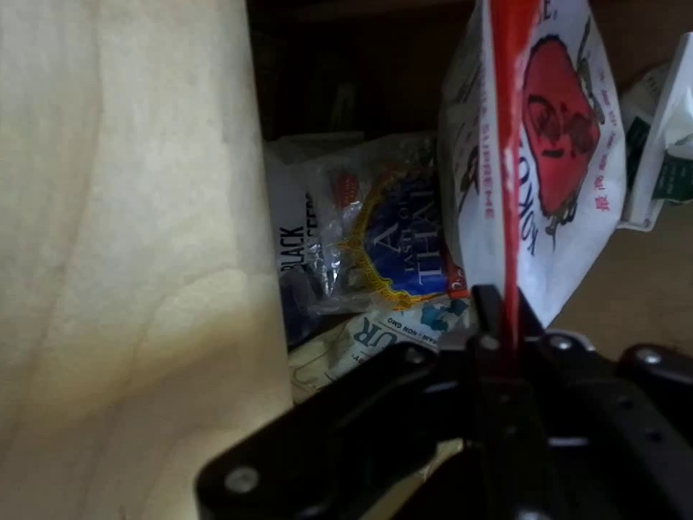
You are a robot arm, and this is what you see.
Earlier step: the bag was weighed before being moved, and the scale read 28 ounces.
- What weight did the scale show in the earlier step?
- 28 ounces
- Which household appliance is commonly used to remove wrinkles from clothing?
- An iron
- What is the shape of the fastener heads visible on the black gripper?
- The fastener heads are round.
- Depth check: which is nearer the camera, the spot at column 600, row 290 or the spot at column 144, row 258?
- Pretty sure it's the spot at column 144, row 258.
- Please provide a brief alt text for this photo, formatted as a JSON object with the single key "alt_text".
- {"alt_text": "A robotic gripper reaching into a dim wooden storage space containing several packaged goods"}
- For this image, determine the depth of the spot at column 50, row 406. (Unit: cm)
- Depth: 13.0 cm.
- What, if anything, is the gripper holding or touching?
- A white and red printed bag
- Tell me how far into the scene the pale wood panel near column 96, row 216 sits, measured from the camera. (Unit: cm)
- 13.4 cm.
